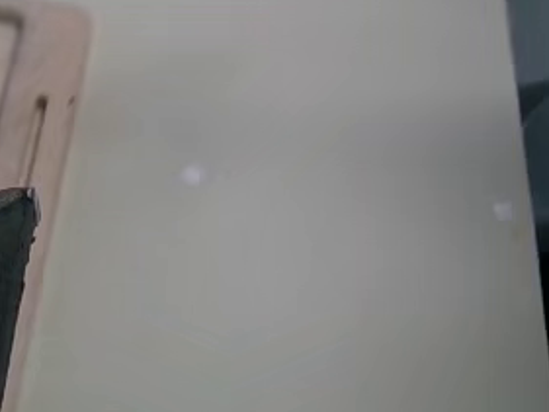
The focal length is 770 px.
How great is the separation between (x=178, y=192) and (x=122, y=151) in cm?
1.9

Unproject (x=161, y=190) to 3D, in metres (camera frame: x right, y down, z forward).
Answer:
(-0.029, -0.004, 0.198)

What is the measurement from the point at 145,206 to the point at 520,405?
10.3cm

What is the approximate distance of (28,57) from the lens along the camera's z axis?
0.201m

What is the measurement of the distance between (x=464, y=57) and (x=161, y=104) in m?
0.093

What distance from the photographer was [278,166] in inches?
8.06

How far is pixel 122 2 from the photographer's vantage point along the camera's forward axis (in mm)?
217

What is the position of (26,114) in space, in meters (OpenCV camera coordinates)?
(-0.064, -0.024, 0.195)

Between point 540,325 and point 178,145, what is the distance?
0.103m

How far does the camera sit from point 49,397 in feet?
0.562

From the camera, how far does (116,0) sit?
0.217 meters

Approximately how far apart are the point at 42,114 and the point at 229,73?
52 millimetres

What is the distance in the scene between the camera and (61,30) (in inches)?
8.15

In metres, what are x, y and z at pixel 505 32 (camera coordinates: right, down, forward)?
(0.071, -0.054, 0.241)

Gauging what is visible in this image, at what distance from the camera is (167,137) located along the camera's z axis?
20.3 centimetres

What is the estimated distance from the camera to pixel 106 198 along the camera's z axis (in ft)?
0.636

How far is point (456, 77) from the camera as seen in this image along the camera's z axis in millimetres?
229
